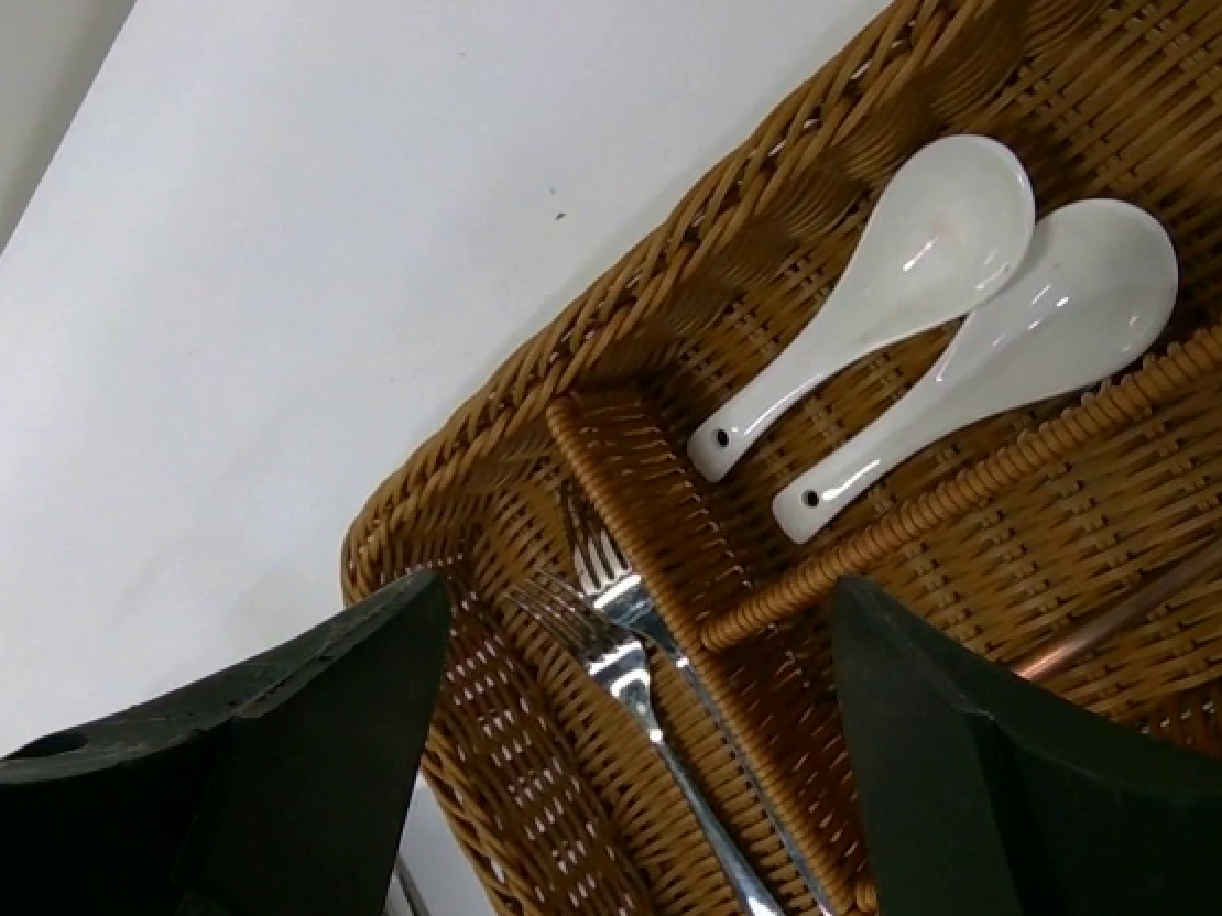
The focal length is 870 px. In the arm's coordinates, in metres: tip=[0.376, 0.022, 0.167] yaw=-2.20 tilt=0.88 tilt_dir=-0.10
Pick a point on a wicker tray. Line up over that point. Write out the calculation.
Wicker tray: at (1181, 86)
Where the gripper would land: (892, 488)
Gap right in the picture ≈ 0.072 m
Gap up in the picture ≈ 0.109 m
Picture right, in the arm's axes = (cos(yaw), sin(yaw)) = (cos(-2.20), sin(-2.20)) = (-0.589, -0.808)
Picture up, in the arm's axes = (-sin(yaw), cos(yaw)) = (0.808, -0.589)
Move = gap right × picture right + gap up × picture up = 0.072 × (-0.589, -0.808) + 0.109 × (0.808, -0.589) = (0.046, -0.122) m
Target = tip + move = (0.376, 0.022) + (0.046, -0.122) = (0.422, -0.100) m
Distance to move = √(0.046² + (-0.122)²) = 0.130 m
Already lined up (within 0.02 m)? 0.130 ≥ 0.02, so no
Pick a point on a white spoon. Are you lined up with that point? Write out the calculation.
White spoon: at (950, 225)
Where the gripper would land: (892, 488)
Gap right in the picture ≈ 0.021 m
Gap up in the picture ≈ 0.076 m
Picture right, in the arm's axes = (cos(yaw), sin(yaw)) = (cos(-2.20), sin(-2.20)) = (-0.589, -0.808)
Picture up, in the arm's axes = (-sin(yaw), cos(yaw)) = (0.808, -0.589)
Move = gap right × picture right + gap up × picture up = 0.021 × (-0.589, -0.808) + 0.076 × (0.808, -0.589) = (0.049, -0.062) m
Target = tip + move = (0.376, 0.022) + (0.049, -0.062) = (0.425, -0.040) m
Distance to move = √(0.049² + (-0.062)²) = 0.079 m
Lined up (within 0.02 m)? 0.079 ≥ 0.02, so no
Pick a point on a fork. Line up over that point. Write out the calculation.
Fork: at (613, 652)
Where the gripper would land: (892, 488)
Gap right in the picture ≈ -0.099 m
Gap up in the picture ≈ -0.068 m
Picture right, in the arm's axes = (cos(yaw), sin(yaw)) = (cos(-2.20), sin(-2.20)) = (-0.589, -0.808)
Picture up, in the arm's axes = (-sin(yaw), cos(yaw)) = (0.808, -0.589)
Move = gap right × picture right + gap up × picture up = -0.099 × (-0.589, -0.808) + (-0.068) × (0.808, -0.589) = (0.003, 0.120) m
Target = tip + move = (0.376, 0.022) + (0.003, 0.120) = (0.379, 0.142) m
Distance to move = √(0.003² + 0.120²) = 0.120 m
Already lined up (within 0.02 m)? 0.120 ≥ 0.02, so no
